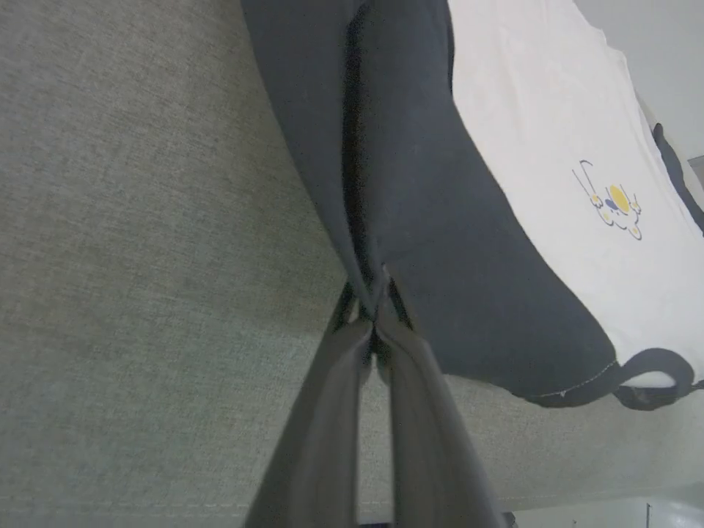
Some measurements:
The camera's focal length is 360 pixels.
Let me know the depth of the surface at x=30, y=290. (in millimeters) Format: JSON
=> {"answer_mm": 113}
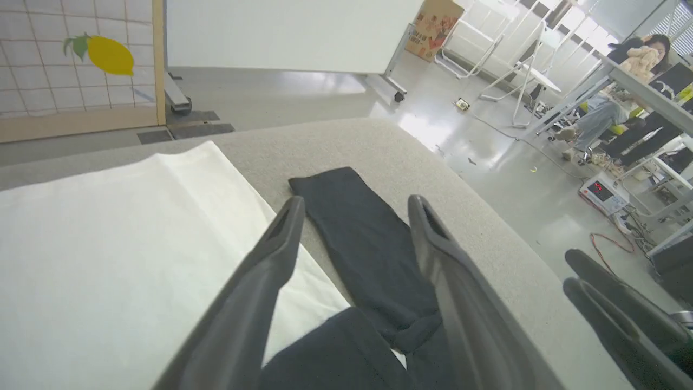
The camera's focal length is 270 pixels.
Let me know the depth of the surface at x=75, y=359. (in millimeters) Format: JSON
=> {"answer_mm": 139}
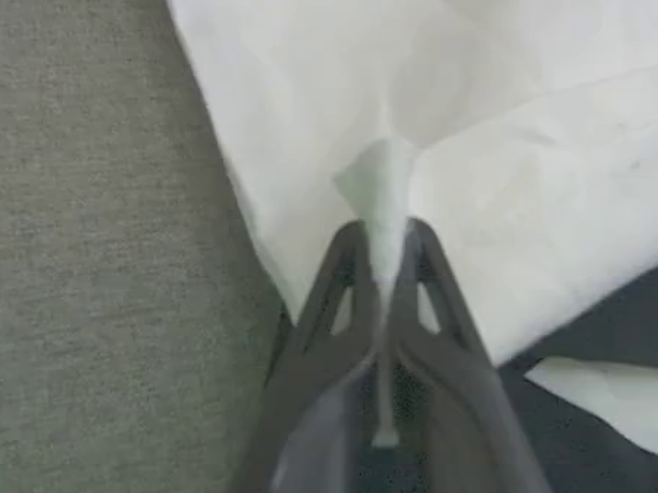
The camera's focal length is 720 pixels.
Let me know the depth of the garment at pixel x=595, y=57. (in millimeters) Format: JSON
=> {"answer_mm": 196}
